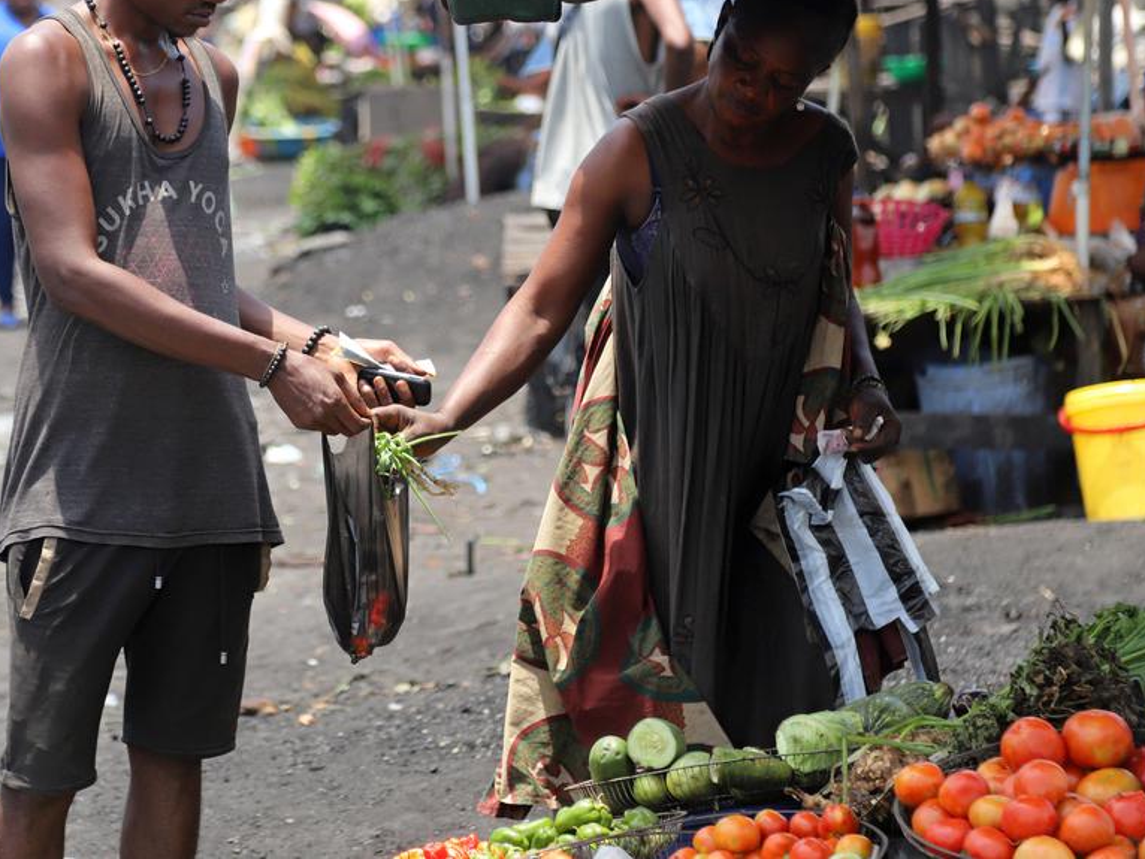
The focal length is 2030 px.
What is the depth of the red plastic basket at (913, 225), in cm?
797.3
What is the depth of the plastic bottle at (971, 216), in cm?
828.1
